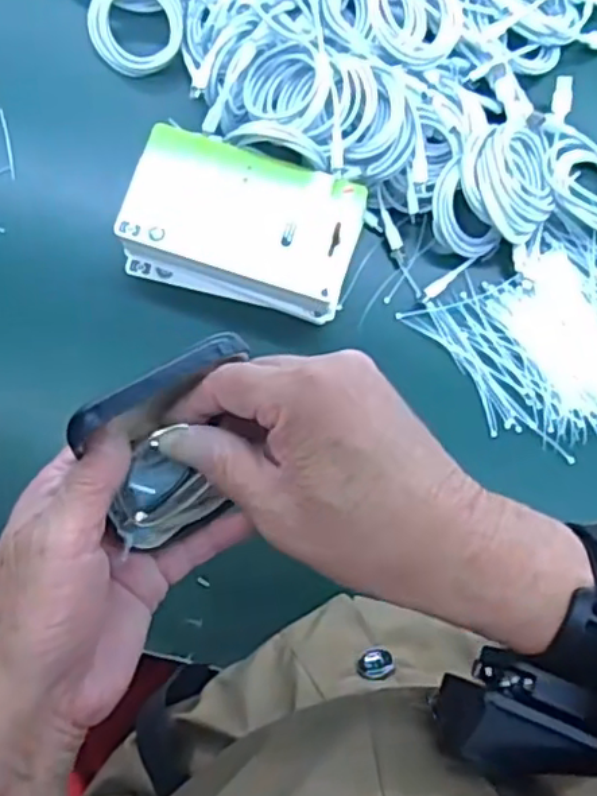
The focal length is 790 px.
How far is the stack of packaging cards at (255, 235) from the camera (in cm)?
65.3
